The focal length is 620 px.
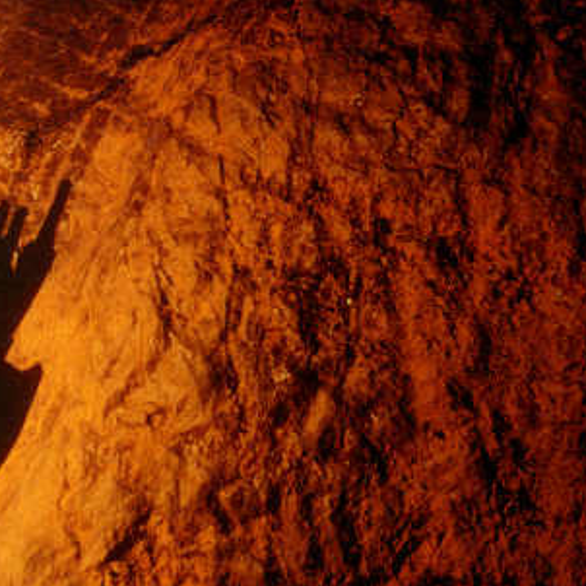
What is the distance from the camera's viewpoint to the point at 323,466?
2072mm

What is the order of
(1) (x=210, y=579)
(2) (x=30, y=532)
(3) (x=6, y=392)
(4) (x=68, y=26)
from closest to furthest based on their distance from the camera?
(1) (x=210, y=579) → (2) (x=30, y=532) → (3) (x=6, y=392) → (4) (x=68, y=26)

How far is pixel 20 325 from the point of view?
3.05 m

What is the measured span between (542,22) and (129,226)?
168 cm

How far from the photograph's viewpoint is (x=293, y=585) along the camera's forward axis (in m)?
2.07

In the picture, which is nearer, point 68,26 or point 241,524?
point 241,524

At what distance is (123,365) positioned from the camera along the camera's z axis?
2298 millimetres

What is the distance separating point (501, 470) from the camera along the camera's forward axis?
6.31ft

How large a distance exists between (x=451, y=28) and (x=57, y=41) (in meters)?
2.21

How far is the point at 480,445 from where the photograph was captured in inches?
76.5

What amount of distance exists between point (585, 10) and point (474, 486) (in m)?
1.50

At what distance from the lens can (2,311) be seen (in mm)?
3141

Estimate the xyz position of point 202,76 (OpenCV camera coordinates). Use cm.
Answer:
(-36, -87, 244)

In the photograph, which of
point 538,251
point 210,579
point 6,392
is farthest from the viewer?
point 6,392

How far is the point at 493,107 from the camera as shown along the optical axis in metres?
1.86

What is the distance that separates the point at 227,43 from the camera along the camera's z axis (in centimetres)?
242

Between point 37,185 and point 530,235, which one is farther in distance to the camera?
point 37,185

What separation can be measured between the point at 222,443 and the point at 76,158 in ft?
5.36

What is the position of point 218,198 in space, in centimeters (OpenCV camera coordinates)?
(-26, -35, 225)

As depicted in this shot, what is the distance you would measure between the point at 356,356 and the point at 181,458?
0.67m

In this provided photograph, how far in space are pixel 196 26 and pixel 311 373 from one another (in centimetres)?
169

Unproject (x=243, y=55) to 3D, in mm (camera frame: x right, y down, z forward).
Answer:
(-190, -928, 2345)

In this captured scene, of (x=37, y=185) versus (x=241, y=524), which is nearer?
(x=241, y=524)
